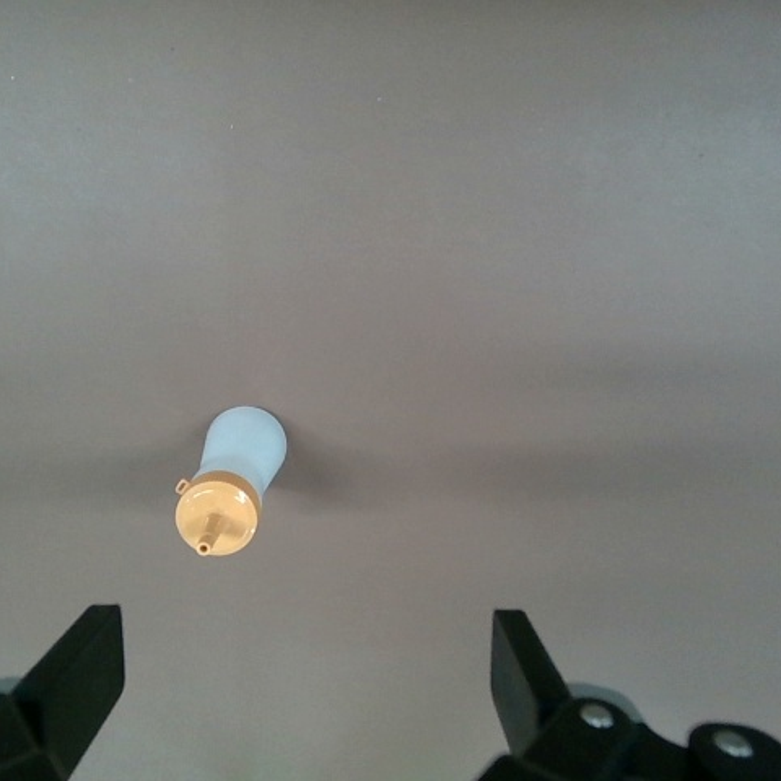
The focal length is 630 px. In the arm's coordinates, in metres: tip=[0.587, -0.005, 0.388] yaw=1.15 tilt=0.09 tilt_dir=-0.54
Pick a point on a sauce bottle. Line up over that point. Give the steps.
Sauce bottle: at (233, 482)
Where the gripper would land: (341, 368)
Offset right in the image ≈ -0.068 m
Offset up in the image ≈ -0.047 m
Image right, in the arm's axes = (cos(yaw), sin(yaw)) = (cos(1.15), sin(1.15)) = (0.408, 0.913)
Image up, in the arm's axes = (-sin(yaw), cos(yaw)) = (-0.913, 0.408)
Move = offset right × image right + offset up × image up = -0.068 × (0.408, 0.913) + (-0.047) × (-0.913, 0.408) = (0.015, -0.081) m
Goal = tip + move = (0.587, -0.005) + (0.015, -0.081) = (0.602, -0.086) m
Length of the move = √(0.015² + (-0.081)²) = 0.082 m
Lined up to begin with (within 0.02 m)? 0.082 ≥ 0.02, so no
